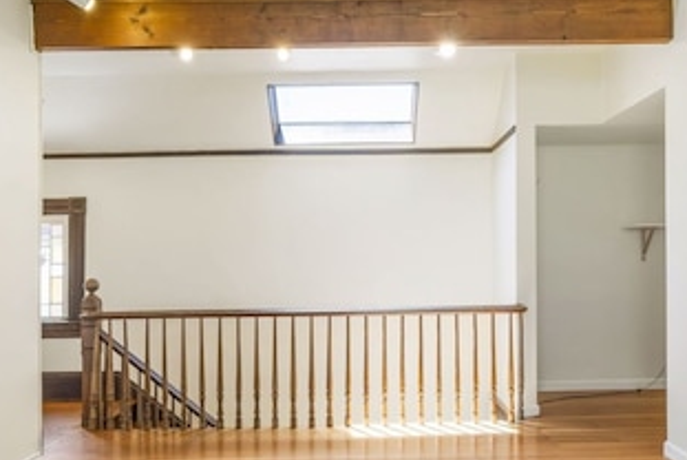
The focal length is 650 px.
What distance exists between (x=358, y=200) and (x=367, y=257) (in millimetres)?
544

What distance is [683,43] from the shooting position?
3.44 m

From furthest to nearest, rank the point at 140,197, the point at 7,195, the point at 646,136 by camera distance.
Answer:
1. the point at 140,197
2. the point at 646,136
3. the point at 7,195

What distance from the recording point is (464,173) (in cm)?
604

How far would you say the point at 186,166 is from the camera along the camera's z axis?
6189 mm

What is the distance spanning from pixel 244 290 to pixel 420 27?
3361mm

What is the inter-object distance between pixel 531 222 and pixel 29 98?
3402 mm

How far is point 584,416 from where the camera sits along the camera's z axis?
15.2 ft

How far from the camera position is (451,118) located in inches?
226

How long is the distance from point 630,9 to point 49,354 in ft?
18.6

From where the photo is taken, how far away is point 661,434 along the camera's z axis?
409cm

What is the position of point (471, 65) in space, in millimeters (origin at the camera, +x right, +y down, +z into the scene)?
(1045, -1317, 5273)

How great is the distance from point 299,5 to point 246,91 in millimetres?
2112

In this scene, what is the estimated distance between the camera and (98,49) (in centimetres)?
369

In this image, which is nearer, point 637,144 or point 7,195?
point 7,195

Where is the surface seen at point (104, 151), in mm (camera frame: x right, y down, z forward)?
(-2225, -721, 6236)

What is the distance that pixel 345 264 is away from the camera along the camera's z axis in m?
6.10

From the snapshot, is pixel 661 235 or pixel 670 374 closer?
pixel 670 374

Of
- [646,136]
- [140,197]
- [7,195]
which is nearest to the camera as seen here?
[7,195]

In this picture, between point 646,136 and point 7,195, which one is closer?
point 7,195

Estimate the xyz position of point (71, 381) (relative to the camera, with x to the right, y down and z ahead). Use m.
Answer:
(-2.56, 1.45, 6.20)

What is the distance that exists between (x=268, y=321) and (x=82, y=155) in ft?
7.70

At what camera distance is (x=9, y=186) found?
3387 mm
